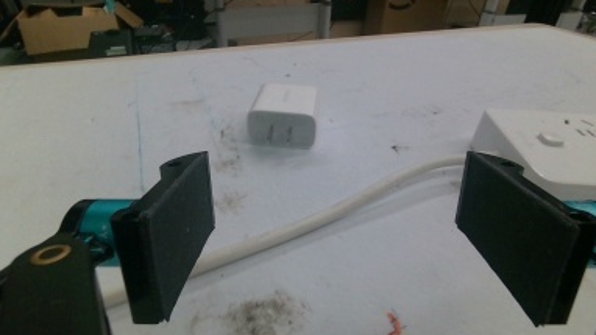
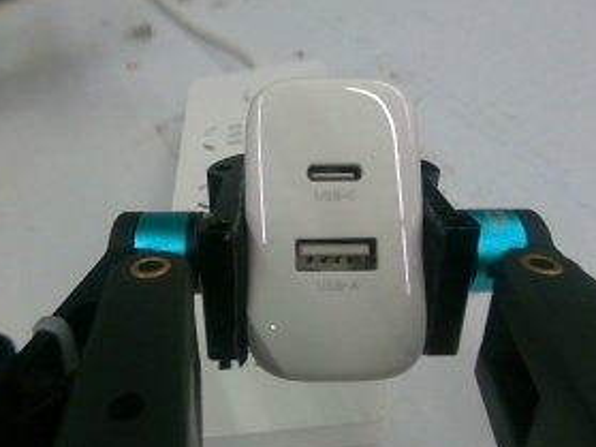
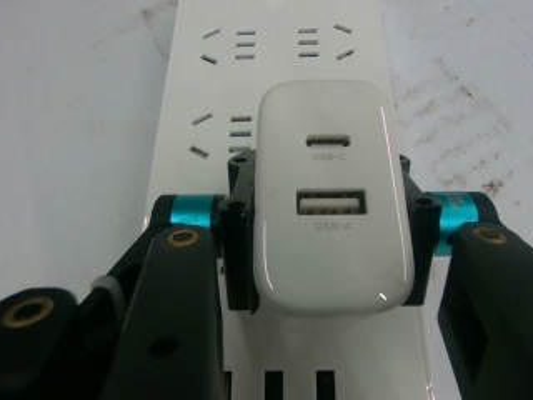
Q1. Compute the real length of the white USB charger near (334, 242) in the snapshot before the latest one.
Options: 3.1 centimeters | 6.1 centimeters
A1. 6.1 centimeters

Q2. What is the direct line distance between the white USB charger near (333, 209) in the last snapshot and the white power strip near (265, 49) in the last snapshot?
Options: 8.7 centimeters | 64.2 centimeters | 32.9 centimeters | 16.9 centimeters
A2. 8.7 centimeters

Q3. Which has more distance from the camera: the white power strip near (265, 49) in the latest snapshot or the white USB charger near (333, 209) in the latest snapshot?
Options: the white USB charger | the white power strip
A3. the white power strip

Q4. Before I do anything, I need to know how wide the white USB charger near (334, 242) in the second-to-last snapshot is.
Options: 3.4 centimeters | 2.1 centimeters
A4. 3.4 centimeters

